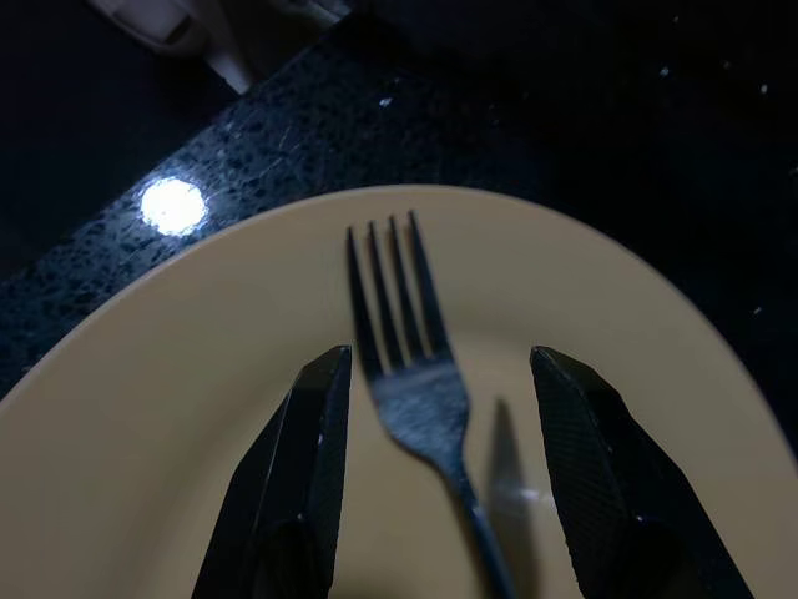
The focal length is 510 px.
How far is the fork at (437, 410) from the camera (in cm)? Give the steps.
True size ≈ 2.2 cm
Edges: (384, 426), (468, 401)
Apparent size = √((468 - 384)² + (426 - 401)²) = 88 px
Distance = focal length × true size / apparent size = 510 × 2.2 / 88 = 12.8 cm
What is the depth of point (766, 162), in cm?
20.5
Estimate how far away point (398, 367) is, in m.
0.12
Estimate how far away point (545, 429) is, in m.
0.10
